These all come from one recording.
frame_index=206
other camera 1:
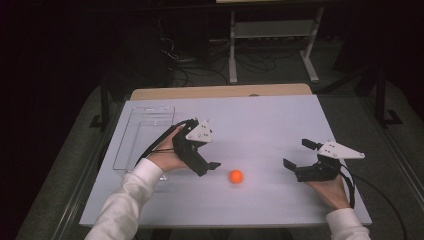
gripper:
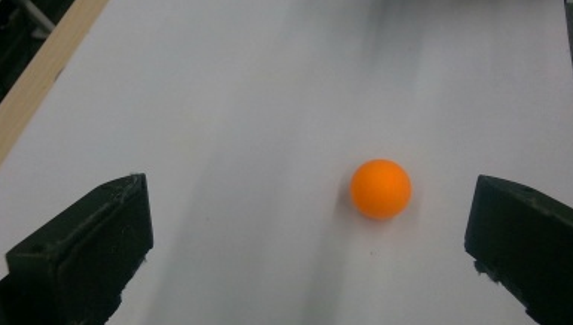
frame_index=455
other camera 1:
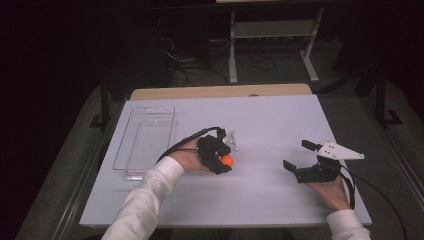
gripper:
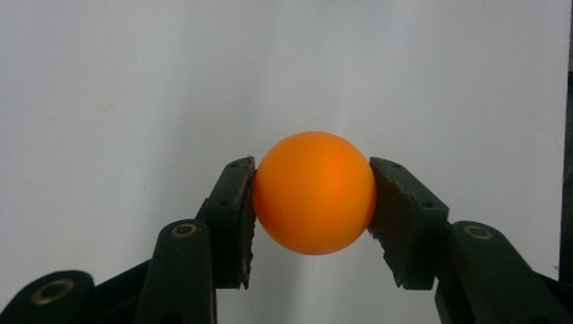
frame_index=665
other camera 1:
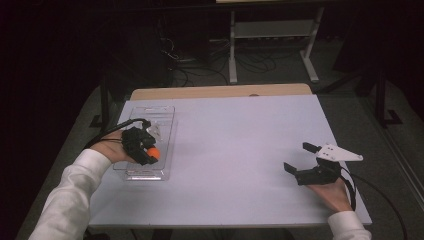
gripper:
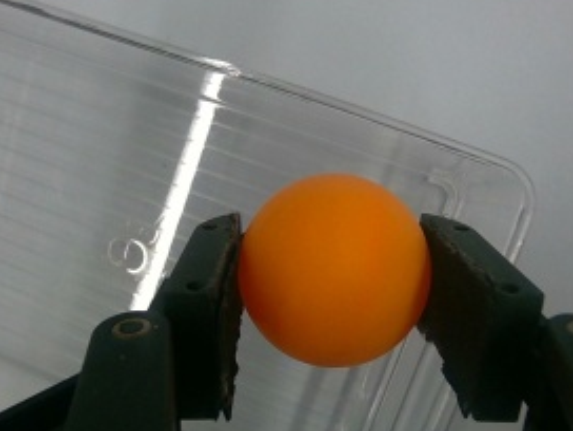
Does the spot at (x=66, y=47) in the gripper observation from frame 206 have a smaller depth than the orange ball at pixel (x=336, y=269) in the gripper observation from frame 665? No.
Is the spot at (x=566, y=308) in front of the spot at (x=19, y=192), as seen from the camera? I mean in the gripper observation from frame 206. Yes.
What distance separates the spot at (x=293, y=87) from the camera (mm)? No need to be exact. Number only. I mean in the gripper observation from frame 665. 198
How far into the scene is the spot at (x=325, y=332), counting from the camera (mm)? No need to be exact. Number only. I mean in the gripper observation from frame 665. 75
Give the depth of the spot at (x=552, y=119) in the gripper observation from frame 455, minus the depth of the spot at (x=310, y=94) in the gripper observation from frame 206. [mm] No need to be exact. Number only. -116
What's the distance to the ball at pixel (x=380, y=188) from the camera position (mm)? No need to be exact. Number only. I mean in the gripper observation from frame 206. 208
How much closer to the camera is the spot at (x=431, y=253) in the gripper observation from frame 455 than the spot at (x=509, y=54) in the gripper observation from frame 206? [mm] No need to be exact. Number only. 208
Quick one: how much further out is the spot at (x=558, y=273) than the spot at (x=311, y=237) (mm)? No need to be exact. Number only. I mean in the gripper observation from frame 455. 95
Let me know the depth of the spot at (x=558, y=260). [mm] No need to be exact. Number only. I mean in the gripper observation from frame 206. 66
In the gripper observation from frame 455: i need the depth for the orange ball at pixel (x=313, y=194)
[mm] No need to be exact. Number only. 75
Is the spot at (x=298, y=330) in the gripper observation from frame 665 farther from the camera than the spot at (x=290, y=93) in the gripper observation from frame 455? No.
